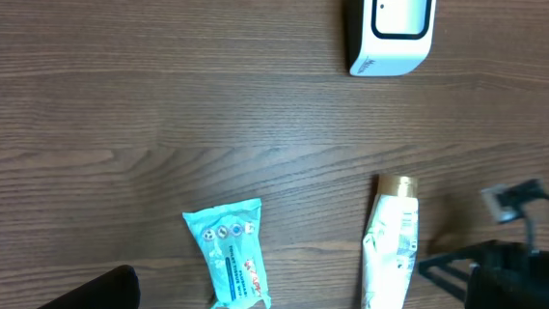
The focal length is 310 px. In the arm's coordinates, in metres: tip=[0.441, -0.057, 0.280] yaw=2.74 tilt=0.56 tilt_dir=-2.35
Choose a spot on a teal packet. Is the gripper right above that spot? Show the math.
Teal packet: pixel (224, 225)
Where the gripper would land: (243, 215)
Offset right in the picture ≈ -0.021 m
Offset up in the picture ≈ -0.010 m
Picture right, in the arm's axes = (cos(yaw), sin(yaw)) = (cos(2.74), sin(2.74)) = (-0.920, 0.391)
Picture up, in the arm's axes = (-sin(yaw), cos(yaw)) = (-0.391, -0.920)
Move = offset right × picture right + offset up × picture up = -0.021 × (-0.920, 0.391) + (-0.010) × (-0.391, -0.920) = (0.023, 0.001) m
Target = tip + move = (0.441, -0.057) + (0.023, 0.001) = (0.464, -0.056) m
Distance to move = √(0.023² + 0.001²) = 0.023 m
Lined up (within 0.02 m)? 0.023 ≥ 0.02, so no
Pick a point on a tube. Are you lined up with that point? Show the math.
Tube: pixel (391, 235)
Where the gripper would land: (243, 215)
Offset right in the picture ≈ 0.182 m
Offset up in the picture ≈ -0.025 m
Picture right, in the arm's axes = (cos(yaw), sin(yaw)) = (cos(2.74), sin(2.74)) = (-0.920, 0.391)
Picture up, in the arm's axes = (-sin(yaw), cos(yaw)) = (-0.391, -0.920)
Move = offset right × picture right + offset up × picture up = 0.182 × (-0.920, 0.391) + (-0.025) × (-0.391, -0.920) = (-0.158, 0.094) m
Target = tip + move = (0.441, -0.057) + (-0.158, 0.094) = (0.283, 0.037) m
Distance to move = √((-0.158)² + 0.094²) = 0.184 m
Lined up (within 0.02 m)? 0.184 ≥ 0.02, so no
